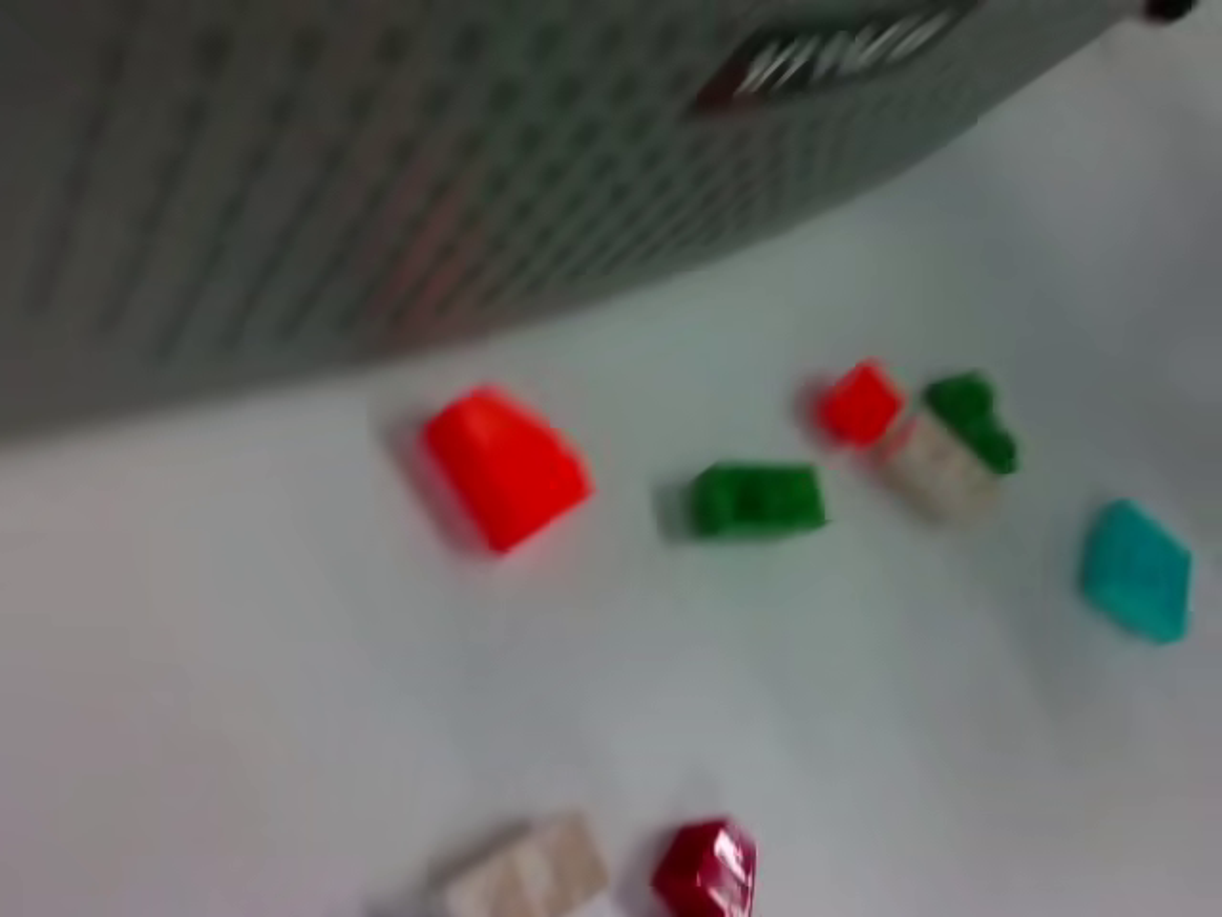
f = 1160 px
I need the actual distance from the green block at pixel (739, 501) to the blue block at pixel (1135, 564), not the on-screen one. Roughly 140 millimeters.
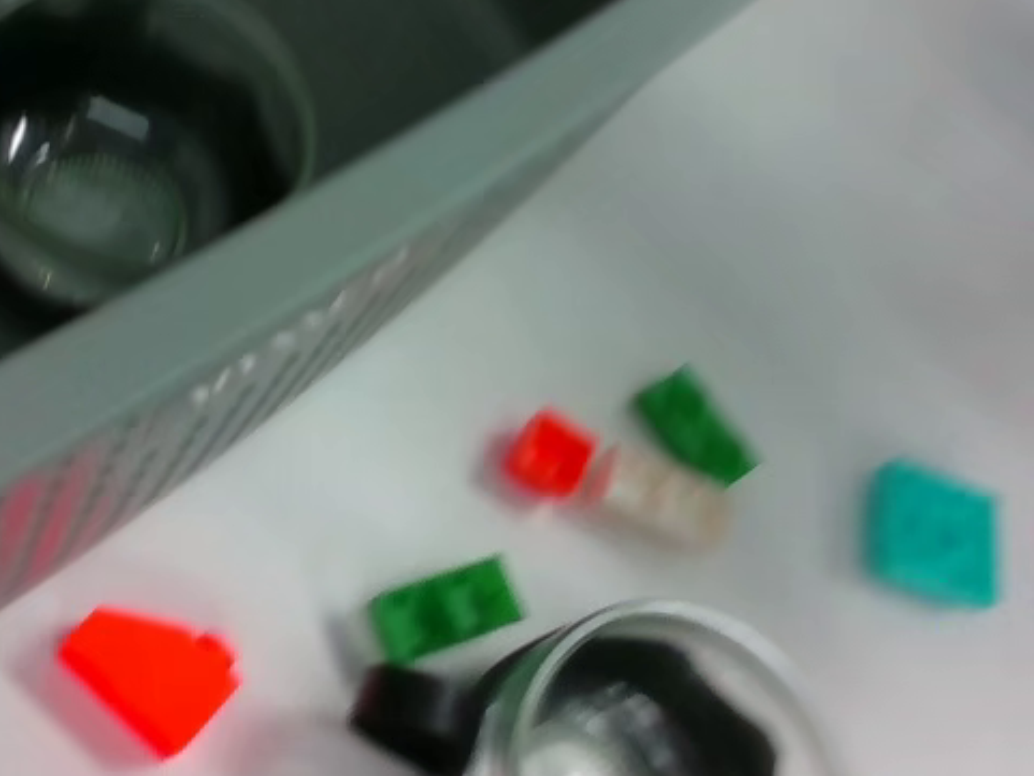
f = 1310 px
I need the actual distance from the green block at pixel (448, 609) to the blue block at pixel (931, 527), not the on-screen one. Roughly 139 millimeters.
